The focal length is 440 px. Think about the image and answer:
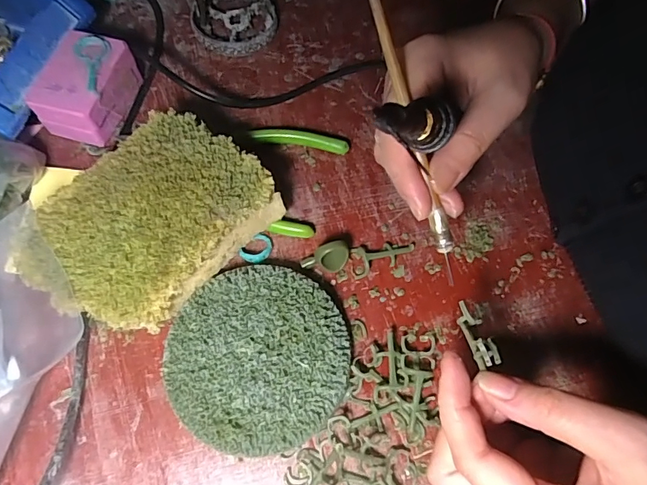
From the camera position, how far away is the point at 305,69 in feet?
1.179

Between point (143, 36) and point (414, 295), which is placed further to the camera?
point (143, 36)

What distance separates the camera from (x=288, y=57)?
36.3 centimetres

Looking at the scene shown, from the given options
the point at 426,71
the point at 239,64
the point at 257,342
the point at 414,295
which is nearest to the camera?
the point at 426,71

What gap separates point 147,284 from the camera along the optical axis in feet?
0.796

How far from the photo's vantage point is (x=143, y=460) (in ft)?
0.807

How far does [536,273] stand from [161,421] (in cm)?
25.4

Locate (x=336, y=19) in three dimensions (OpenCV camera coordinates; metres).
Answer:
(0.012, -0.194, 0.380)

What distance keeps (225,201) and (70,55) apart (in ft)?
0.537

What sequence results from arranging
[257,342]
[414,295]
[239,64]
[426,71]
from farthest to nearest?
[239,64], [414,295], [257,342], [426,71]

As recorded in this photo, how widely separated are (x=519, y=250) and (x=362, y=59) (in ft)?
0.653

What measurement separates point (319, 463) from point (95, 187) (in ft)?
0.666

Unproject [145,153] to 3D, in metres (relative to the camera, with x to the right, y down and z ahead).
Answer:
(-0.106, -0.053, 0.265)

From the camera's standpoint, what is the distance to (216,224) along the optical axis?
9.83 inches

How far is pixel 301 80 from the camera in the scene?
1.164 ft

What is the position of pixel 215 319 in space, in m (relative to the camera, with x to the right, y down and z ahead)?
(-0.062, 0.044, 0.255)

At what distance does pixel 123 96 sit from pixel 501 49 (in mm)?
263

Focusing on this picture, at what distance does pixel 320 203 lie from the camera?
1.018 ft

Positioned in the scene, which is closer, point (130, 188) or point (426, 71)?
point (426, 71)

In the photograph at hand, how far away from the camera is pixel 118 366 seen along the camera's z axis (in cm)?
26.5

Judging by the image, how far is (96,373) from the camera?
263mm

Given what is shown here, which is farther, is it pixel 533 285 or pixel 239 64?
pixel 239 64

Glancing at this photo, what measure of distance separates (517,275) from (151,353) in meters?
0.241
